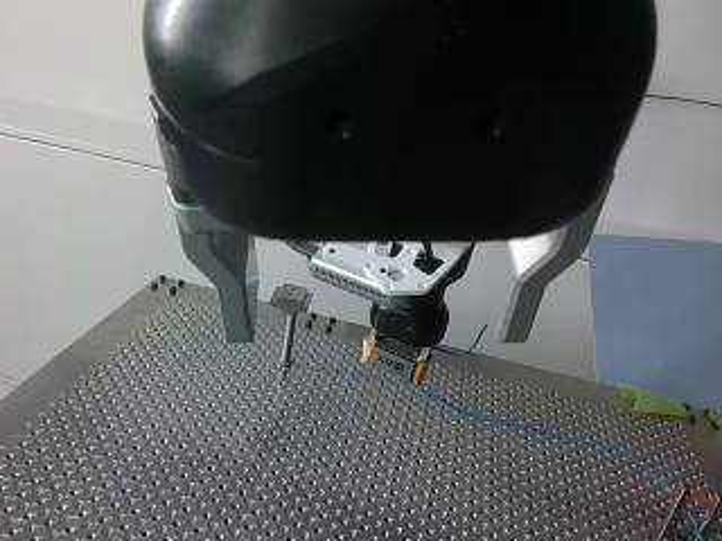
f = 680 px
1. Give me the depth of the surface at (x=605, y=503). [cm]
73.6 cm
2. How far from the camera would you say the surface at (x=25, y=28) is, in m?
1.665 m
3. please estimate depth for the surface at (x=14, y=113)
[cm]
162.9 cm
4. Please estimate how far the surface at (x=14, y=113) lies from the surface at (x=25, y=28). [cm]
22.0 cm
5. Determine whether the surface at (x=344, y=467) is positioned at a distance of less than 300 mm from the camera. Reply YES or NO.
NO
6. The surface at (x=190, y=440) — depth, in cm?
70.4 cm
